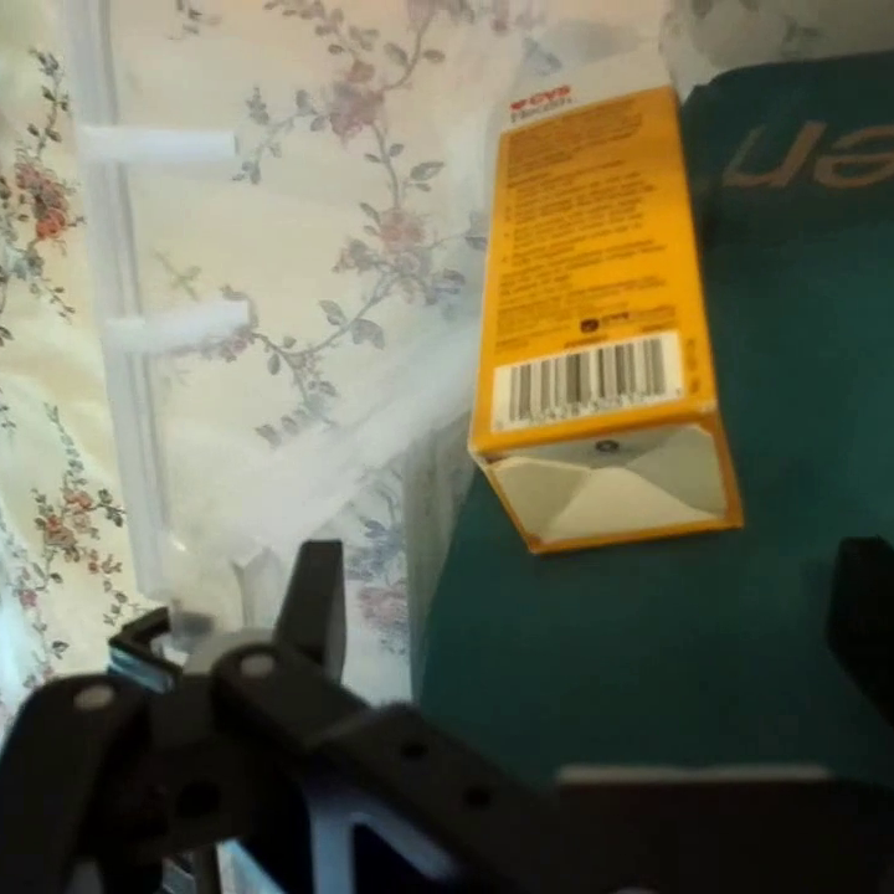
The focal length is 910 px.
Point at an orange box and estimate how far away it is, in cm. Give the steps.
Pixel: (600, 451)
Edge pixels: (483, 320), (700, 286)
Size in the image = √((700 − 483)² + (320 − 286)²) = 220 px
Real size ≈ 4.7 cm
Depth = focal length × real size / size in the image = 910 × 4.7 / 220 = 19.4 cm
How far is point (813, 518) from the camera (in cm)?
18.5
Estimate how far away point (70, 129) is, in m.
0.417
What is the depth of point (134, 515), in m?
0.470
